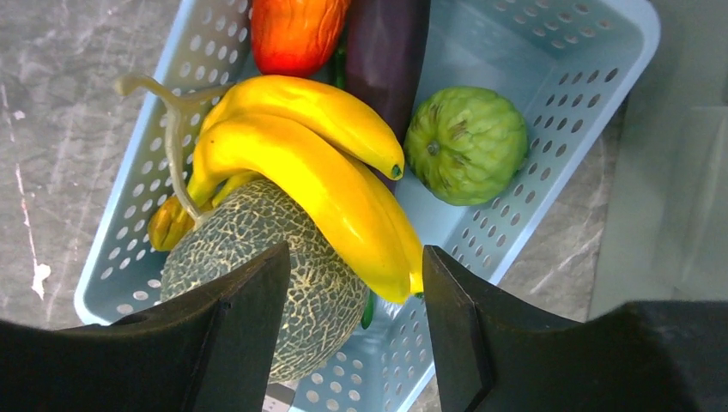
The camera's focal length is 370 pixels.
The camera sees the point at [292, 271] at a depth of 0.18 metres.
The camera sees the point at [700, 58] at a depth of 0.19 metres.
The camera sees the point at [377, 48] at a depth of 0.21 metres.
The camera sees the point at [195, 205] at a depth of 0.21 metres.
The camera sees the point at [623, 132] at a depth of 0.26 metres.
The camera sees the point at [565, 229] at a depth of 0.29 metres.
